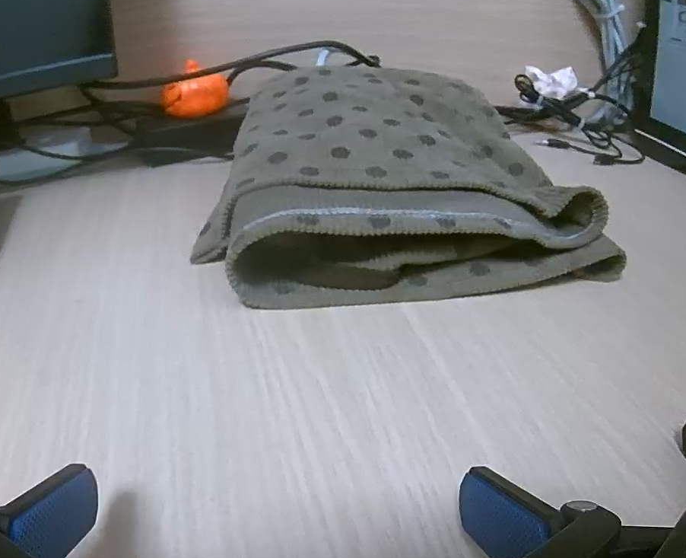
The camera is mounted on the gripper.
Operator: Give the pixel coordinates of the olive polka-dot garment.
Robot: (x=382, y=166)
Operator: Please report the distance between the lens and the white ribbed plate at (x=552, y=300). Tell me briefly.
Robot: I can't find the white ribbed plate in this picture.
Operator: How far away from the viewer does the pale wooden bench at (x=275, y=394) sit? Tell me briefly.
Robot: 19.8 centimeters.
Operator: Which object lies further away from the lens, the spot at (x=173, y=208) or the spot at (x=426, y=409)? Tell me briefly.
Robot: The spot at (x=173, y=208) sits farther back.
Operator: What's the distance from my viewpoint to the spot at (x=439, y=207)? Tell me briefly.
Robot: It's 25.3 centimeters away.
